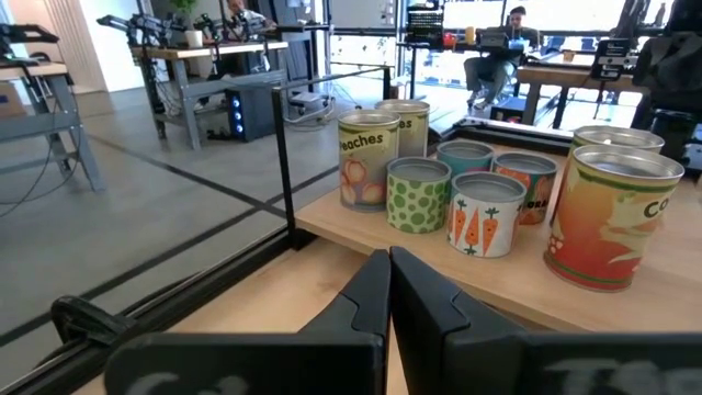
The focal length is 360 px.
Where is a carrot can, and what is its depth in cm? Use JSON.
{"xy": [488, 193], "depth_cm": 32.2}
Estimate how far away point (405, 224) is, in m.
0.355
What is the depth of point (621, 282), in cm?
27.3
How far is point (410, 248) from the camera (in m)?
0.333
